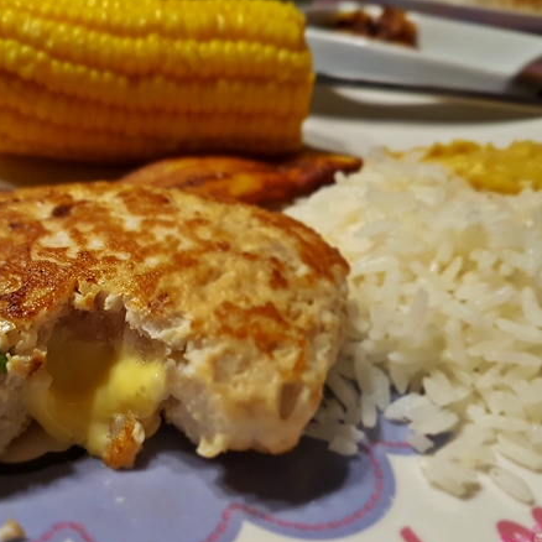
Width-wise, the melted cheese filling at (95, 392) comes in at 3 centimeters.
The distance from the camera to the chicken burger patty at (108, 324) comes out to 19 centimeters.
